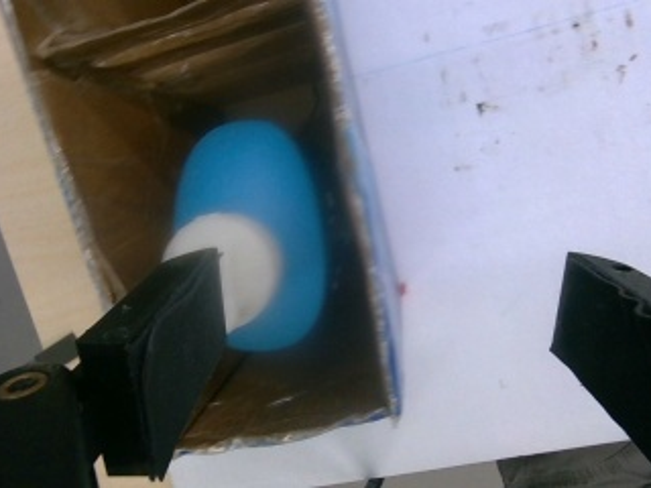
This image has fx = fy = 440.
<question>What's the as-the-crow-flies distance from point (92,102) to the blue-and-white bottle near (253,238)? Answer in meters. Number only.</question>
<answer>0.102</answer>
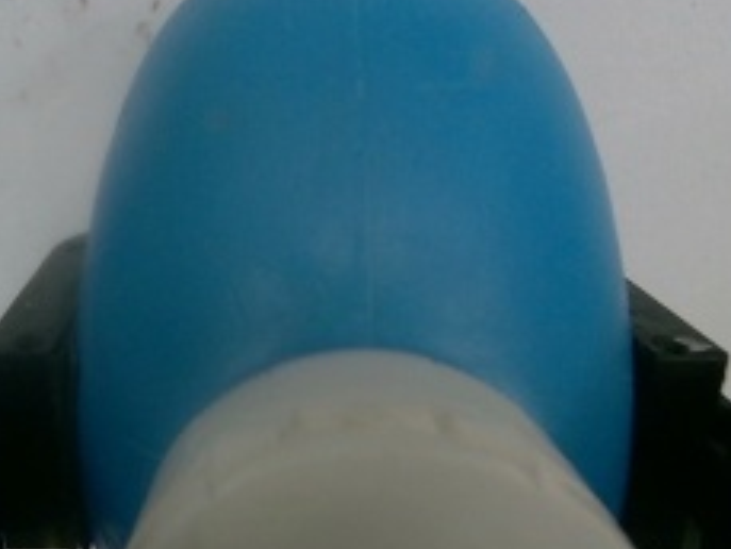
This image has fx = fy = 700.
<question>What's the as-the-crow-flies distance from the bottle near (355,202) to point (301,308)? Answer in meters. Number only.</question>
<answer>0.012</answer>
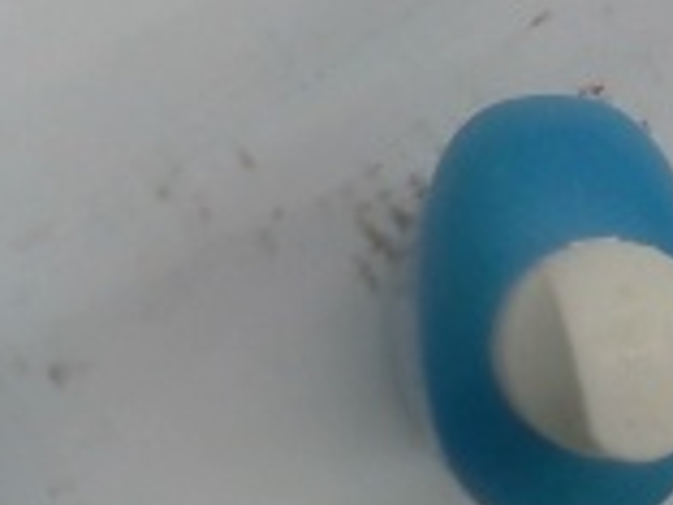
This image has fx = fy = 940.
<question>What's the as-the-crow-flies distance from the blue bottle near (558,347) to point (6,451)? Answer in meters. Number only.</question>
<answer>0.251</answer>
